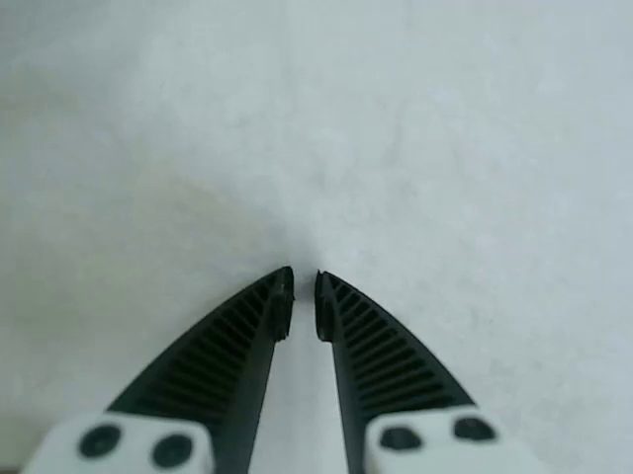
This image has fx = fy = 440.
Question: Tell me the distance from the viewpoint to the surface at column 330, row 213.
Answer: 15.3 cm

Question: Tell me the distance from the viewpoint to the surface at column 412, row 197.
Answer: 15.7 cm

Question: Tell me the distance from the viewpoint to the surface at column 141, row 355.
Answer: 15.4 cm

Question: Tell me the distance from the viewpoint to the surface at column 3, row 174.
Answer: 13.6 cm

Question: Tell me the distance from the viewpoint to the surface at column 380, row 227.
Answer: 15.7 cm

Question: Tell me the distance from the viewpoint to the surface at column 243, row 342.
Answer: 10.4 cm

